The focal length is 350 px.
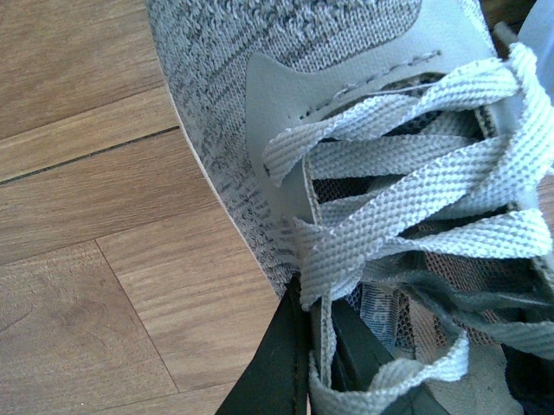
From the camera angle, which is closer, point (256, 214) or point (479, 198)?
point (479, 198)

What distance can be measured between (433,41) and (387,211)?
3.6 centimetres

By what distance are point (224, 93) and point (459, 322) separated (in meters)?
0.076

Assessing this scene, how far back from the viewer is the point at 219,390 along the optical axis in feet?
0.670

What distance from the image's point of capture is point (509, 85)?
63 millimetres

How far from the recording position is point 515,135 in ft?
0.201

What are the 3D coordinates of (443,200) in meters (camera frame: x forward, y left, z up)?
(0.061, -0.029, 0.002)

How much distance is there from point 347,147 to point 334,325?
3.6 centimetres

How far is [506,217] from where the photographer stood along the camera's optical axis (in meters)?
0.062

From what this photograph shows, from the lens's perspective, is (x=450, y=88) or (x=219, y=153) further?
(x=219, y=153)

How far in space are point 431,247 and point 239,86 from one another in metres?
0.052

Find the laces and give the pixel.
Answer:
(407, 165)

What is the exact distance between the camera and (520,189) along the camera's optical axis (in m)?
0.061

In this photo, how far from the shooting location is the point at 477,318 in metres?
0.075

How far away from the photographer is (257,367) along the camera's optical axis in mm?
62

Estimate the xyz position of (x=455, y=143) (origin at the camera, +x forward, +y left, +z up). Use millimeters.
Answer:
(67, -35, 14)

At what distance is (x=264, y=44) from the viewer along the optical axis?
7.3 cm
